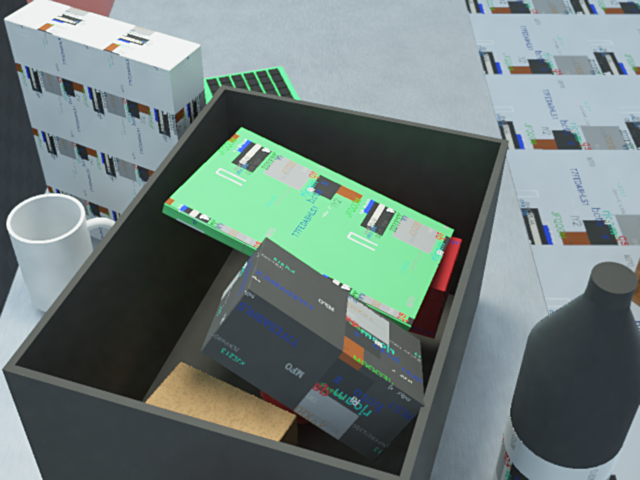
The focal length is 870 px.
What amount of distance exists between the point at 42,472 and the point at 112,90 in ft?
1.244

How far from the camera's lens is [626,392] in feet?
1.954

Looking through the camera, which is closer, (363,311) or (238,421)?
(363,311)

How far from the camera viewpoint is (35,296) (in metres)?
0.958

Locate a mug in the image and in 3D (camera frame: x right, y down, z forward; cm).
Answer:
(54, 255), at (-27.7, 1.6, 91.2)

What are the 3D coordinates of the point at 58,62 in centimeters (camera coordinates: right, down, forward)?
(-26.8, -18.2, 89.5)

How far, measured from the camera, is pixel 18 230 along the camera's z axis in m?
0.947

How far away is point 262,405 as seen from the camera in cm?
81.4

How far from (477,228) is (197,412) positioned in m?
0.306

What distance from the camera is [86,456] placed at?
2.209 ft

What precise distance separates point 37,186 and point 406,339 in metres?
1.644

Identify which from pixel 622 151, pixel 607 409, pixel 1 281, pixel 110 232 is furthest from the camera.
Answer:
pixel 622 151

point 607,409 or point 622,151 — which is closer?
point 607,409

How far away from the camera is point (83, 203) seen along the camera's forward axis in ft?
3.370

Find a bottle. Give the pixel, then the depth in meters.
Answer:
[576, 386], 0.595 meters

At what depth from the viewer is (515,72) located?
277.7cm

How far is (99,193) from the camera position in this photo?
1000mm

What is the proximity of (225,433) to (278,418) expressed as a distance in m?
0.218

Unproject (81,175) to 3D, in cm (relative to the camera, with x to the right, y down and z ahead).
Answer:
(-27.1, -7.3, 99.5)
